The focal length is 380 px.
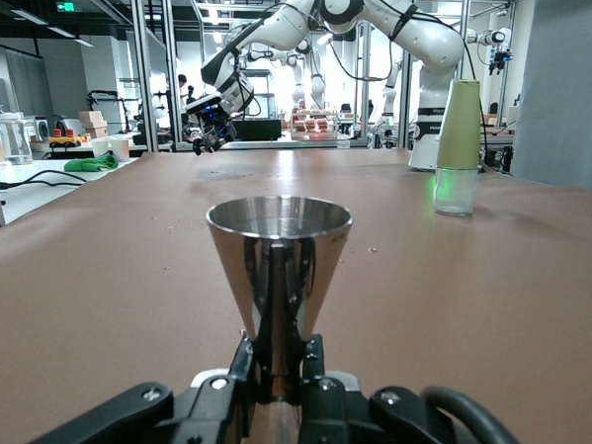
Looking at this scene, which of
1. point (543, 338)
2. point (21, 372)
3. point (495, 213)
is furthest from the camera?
point (495, 213)

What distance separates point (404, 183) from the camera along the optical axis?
3.248 feet

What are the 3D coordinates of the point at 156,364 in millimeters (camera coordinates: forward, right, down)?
(290, -105, 108)

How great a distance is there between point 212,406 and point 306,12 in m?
1.154

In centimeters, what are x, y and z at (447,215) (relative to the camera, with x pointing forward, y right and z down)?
(68.5, 27.3, -1.2)

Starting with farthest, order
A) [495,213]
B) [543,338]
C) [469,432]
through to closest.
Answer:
[495,213], [543,338], [469,432]

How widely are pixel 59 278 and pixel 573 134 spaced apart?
1.882 m

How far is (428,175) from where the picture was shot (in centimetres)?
110.5

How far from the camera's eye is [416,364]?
286 mm

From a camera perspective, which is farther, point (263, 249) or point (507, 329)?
point (507, 329)

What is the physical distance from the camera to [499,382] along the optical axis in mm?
263

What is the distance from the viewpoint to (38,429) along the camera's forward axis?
23.3cm

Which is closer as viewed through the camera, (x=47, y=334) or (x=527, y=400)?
(x=527, y=400)

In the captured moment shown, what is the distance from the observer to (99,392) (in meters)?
0.263

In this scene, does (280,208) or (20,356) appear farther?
(20,356)

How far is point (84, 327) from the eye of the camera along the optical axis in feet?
1.121

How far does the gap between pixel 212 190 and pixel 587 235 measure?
745 millimetres

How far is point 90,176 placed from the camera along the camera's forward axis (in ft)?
4.054

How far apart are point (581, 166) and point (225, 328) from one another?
175.8 cm

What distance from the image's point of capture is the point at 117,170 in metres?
1.265

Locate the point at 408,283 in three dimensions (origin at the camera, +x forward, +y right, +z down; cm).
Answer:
(42.1, 12.5, 6.8)

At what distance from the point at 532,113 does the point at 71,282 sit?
203.5cm

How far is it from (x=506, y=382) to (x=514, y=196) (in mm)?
671
